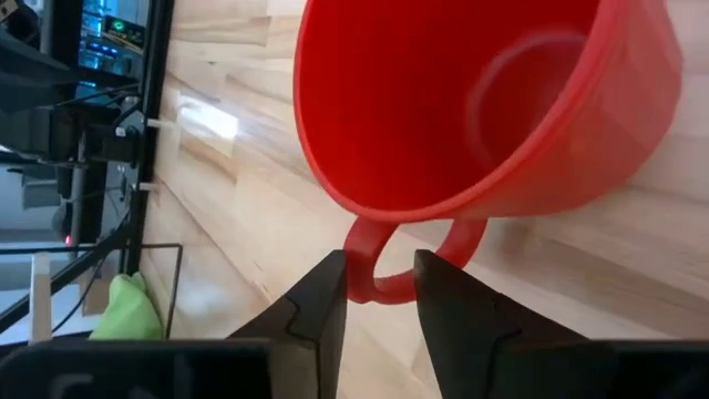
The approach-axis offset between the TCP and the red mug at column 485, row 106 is 0.054m.
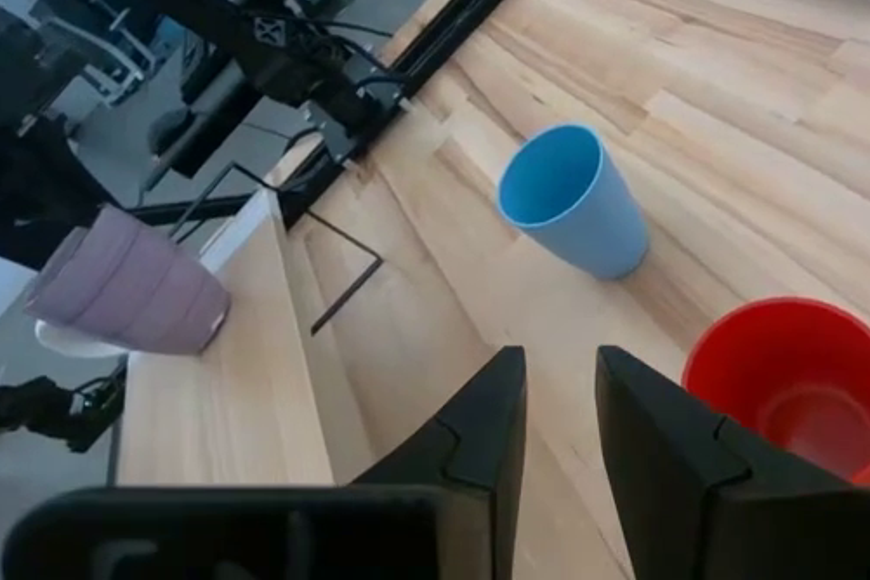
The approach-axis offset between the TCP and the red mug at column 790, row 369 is 0.162m.
